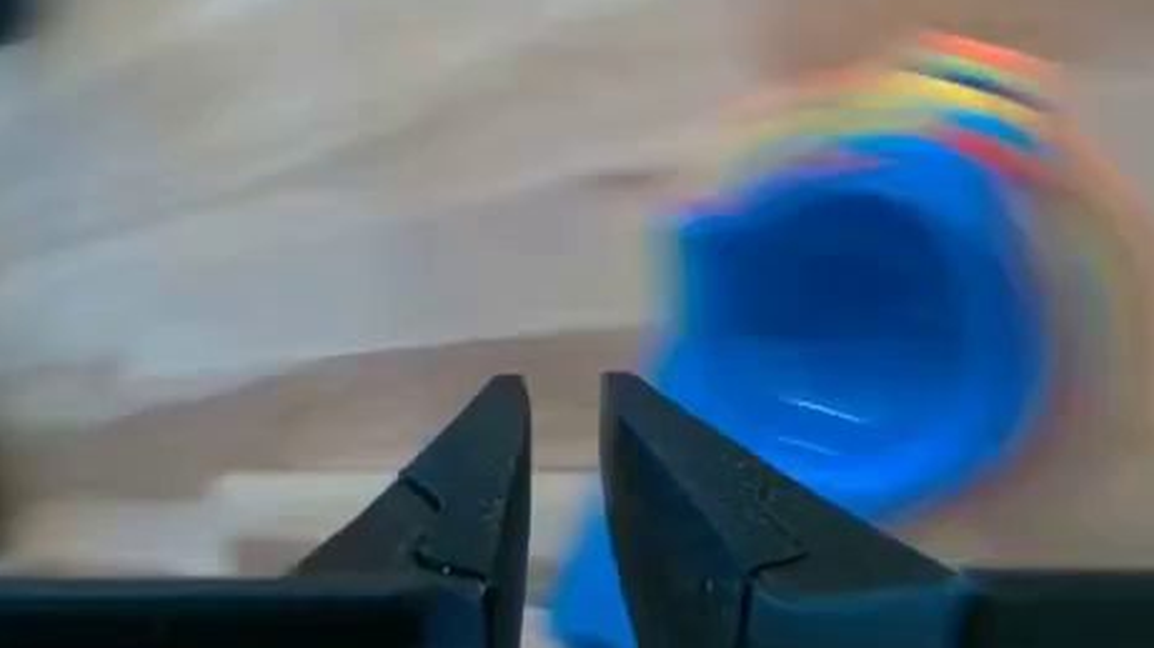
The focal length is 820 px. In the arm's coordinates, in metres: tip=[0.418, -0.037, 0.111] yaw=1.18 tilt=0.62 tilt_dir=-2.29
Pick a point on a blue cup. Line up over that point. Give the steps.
Blue cup: pixel (854, 326)
Where the gripper would land: (703, 330)
Gap right in the image ≈ 0.024 m
Gap up in the image ≈ 0.002 m
Image right, in the arm's axes = (cos(yaw), sin(yaw)) = (cos(1.18), sin(1.18)) = (0.381, 0.925)
Image up, in the arm's axes = (-sin(yaw), cos(yaw)) = (-0.925, 0.381)
Move = gap right · image right + gap up · image up = 0.024 · (0.381, 0.925) + 0.002 · (-0.925, 0.381) = (0.007, 0.023) m
Target = tip + move = (0.418, -0.037) + (0.007, 0.023) = (0.425, -0.014) m
Length of the move = √(0.007² + 0.023²) = 0.024 m
Lined up to begin with (within 0.02 m)? 0.024 ≥ 0.02, so no
